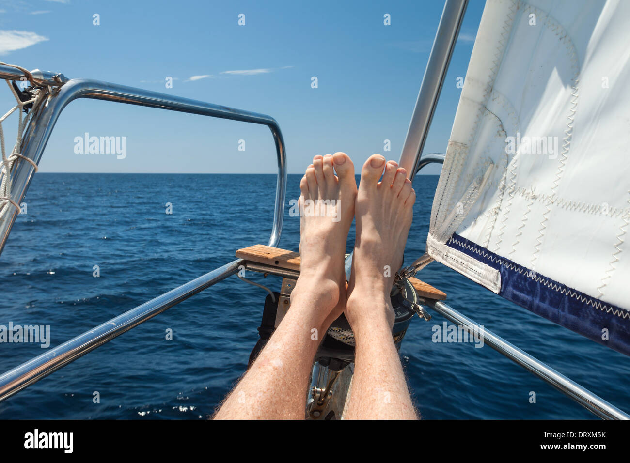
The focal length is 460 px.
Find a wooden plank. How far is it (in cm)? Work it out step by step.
Pixel: (295, 265)
Edge pixels: (238, 250), (444, 293)
Apparent size = sqrt((444 - 238)^2 + (293 - 250)^2) = 210 px
Actual size: about 34.0 cm
Depth = focal length * actual size / apparent size = 460 * 34.0 / 210 = 74.5 cm
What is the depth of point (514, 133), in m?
0.485
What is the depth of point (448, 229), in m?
0.559
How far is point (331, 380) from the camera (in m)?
0.659
